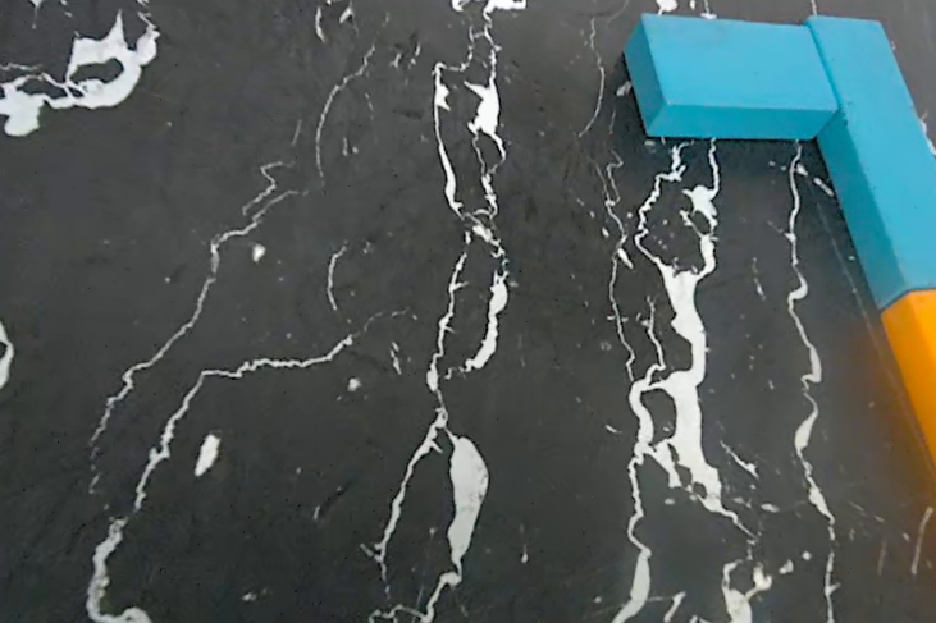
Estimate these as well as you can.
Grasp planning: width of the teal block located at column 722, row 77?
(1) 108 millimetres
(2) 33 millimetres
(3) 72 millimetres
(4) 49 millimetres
2
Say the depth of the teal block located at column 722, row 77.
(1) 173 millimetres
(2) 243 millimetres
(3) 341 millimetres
2
